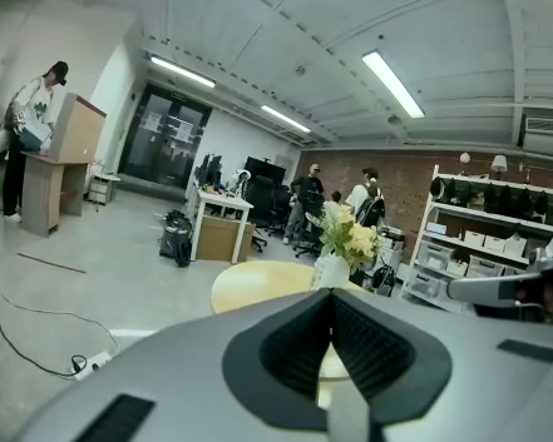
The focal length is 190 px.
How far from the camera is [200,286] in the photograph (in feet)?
5.93

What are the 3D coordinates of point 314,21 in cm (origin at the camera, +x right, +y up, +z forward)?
(26.5, 216.8, 139.3)

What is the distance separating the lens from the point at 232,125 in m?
4.65

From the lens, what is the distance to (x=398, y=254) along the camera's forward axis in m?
2.75

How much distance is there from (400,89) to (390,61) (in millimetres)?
453

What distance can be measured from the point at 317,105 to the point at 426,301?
399.5cm

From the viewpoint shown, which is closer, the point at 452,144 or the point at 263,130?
the point at 452,144

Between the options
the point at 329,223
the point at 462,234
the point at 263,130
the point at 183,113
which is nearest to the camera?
the point at 329,223

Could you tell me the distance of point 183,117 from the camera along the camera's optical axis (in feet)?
14.11

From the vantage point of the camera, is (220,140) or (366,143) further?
(220,140)

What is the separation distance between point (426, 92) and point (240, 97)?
3.85 m

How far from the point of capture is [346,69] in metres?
1.97

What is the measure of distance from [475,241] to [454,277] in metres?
0.54

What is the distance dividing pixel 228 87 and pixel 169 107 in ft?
6.15

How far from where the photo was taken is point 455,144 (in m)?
2.08

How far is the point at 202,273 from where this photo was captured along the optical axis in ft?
6.69

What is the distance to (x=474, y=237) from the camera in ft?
5.01

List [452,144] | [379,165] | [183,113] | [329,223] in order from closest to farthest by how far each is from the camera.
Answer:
[329,223] < [452,144] < [379,165] < [183,113]

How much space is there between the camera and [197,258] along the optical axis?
230.7cm

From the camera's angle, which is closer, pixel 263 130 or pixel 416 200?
pixel 416 200

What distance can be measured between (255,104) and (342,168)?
2709 millimetres

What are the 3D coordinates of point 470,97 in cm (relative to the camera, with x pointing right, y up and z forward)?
(239.7, 157.8, 126.8)

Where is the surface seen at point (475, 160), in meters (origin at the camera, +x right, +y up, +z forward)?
(3.132, 0.908, 1.852)
